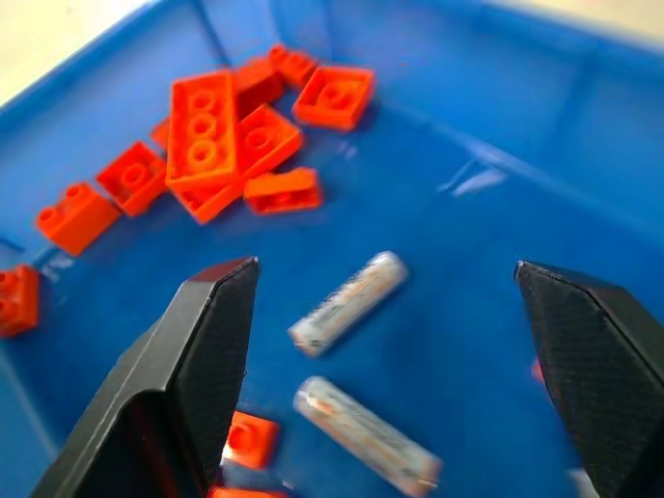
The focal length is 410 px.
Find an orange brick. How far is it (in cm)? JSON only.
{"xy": [79, 218], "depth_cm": 18.7}
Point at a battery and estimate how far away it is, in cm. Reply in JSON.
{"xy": [402, 462], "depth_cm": 12.3}
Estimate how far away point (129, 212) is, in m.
0.192
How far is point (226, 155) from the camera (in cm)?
17.8
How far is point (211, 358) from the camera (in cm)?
6.9
